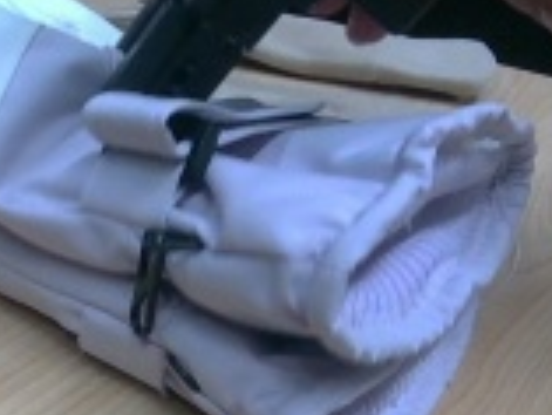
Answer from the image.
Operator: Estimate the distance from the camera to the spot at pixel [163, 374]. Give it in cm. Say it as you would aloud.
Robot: Nineteen centimetres.
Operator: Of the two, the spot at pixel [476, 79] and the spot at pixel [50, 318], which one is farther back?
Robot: The spot at pixel [476, 79].
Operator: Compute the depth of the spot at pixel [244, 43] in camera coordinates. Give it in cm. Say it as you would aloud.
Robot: Eighteen centimetres.
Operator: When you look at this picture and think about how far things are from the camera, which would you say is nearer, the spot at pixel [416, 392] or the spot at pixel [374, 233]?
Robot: The spot at pixel [374, 233].
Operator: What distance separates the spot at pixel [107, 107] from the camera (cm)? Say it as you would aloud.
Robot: Nineteen centimetres.
